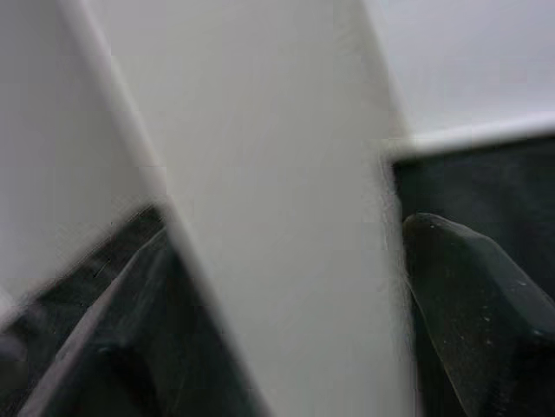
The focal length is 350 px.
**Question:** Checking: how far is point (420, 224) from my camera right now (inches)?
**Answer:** 3.5 in.

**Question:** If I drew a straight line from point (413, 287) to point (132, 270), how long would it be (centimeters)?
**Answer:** 7.0 cm.

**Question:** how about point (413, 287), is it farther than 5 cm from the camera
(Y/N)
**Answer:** Y.

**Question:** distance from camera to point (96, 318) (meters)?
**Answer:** 0.061 m.

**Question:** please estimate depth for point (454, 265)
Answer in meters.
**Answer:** 0.074 m.

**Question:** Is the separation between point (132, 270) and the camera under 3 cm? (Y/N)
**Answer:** N.

